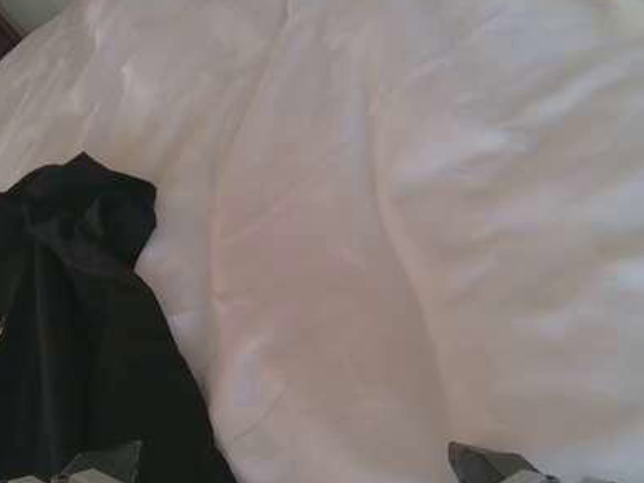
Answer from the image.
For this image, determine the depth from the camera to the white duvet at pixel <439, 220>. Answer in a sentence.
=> The range from the camera to the white duvet at pixel <439, 220> is 30.6cm.
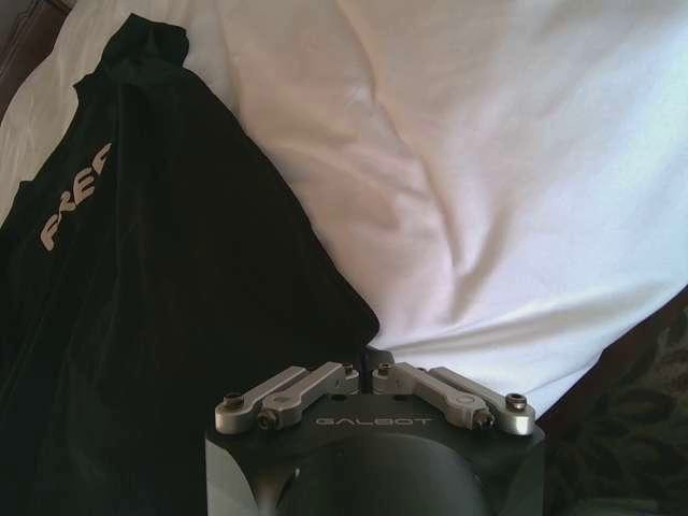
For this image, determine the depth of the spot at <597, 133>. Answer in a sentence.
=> The range from the camera to the spot at <597, 133> is 18.1cm.
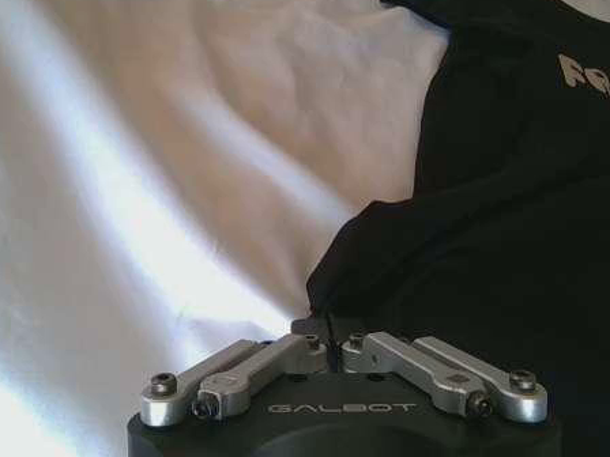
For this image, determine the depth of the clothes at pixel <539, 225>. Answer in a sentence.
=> The range from the camera to the clothes at pixel <539, 225> is 34.9cm.
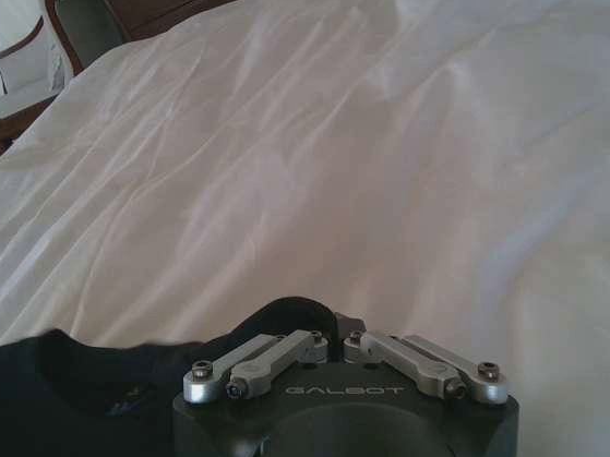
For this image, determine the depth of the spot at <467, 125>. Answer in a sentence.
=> The range from the camera to the spot at <467, 125> is 37.1cm.
